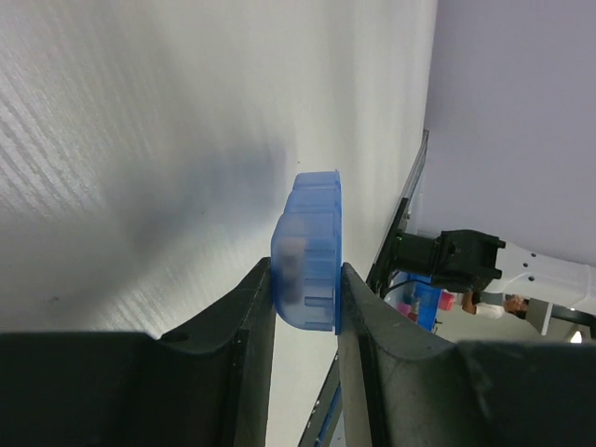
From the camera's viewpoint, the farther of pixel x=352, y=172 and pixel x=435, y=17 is pixel x=435, y=17.
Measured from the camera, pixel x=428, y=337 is 7.5 centimetres away.
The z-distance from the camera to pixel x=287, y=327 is 25.6 centimetres.
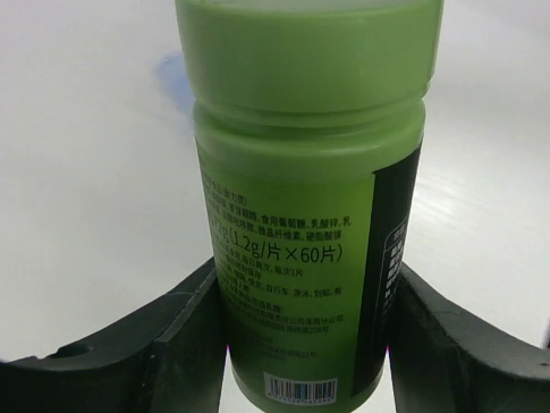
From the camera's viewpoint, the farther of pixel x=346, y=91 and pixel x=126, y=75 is pixel x=126, y=75.
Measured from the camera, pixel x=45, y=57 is 35.5 centimetres away.
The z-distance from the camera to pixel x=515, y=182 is 34.4 centimetres.
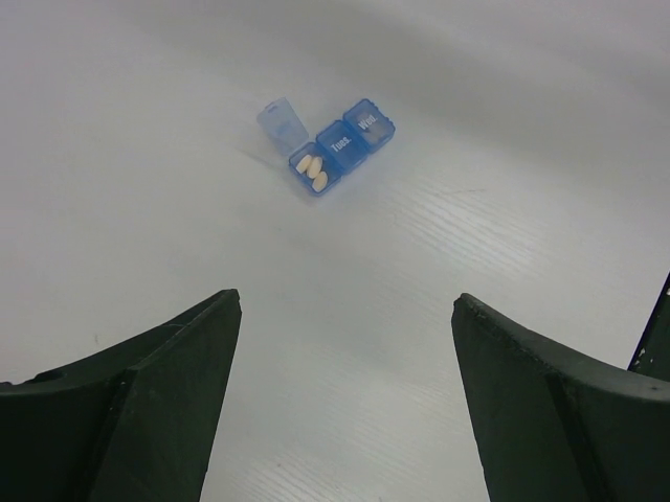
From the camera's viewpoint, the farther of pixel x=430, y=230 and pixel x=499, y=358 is pixel x=430, y=230.
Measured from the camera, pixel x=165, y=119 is 35.4 centimetres away.
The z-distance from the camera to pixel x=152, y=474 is 8.5 centimetres.
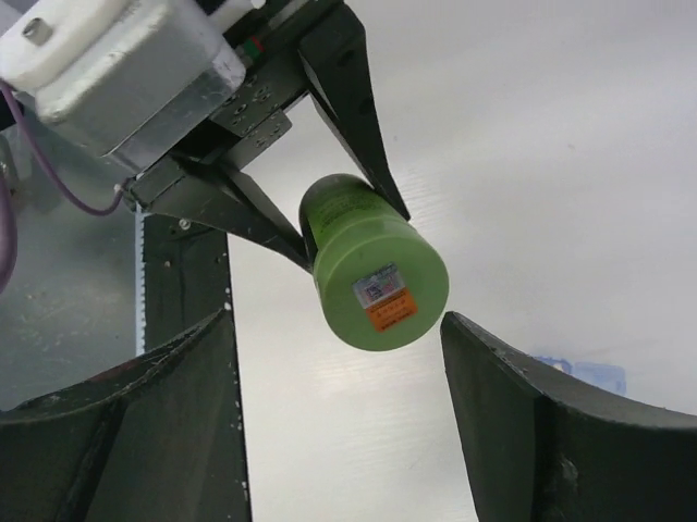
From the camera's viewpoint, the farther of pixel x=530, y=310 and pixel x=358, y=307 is pixel x=530, y=310.
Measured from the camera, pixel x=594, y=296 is 37.3 centimetres away.
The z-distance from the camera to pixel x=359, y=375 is 41.6 centimetres.
